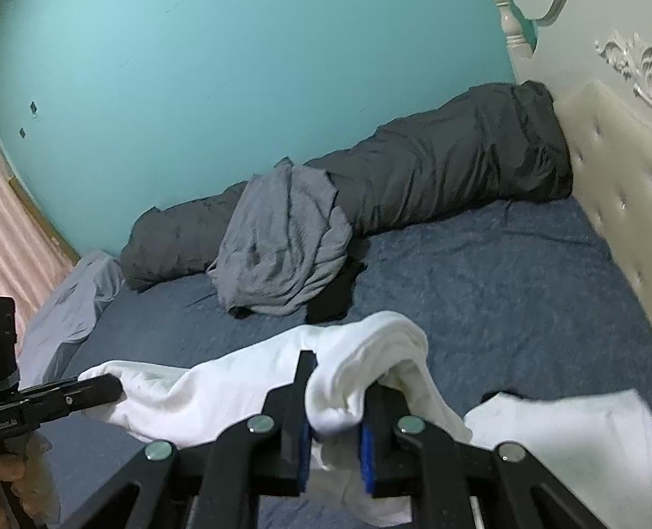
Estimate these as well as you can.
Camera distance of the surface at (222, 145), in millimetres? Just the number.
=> 1142
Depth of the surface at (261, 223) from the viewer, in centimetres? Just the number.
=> 94.5
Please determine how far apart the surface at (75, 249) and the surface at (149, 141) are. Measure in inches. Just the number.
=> 46.0
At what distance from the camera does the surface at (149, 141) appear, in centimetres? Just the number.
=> 118.0
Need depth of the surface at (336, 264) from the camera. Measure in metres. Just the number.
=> 0.832
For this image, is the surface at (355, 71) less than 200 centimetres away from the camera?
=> Yes.
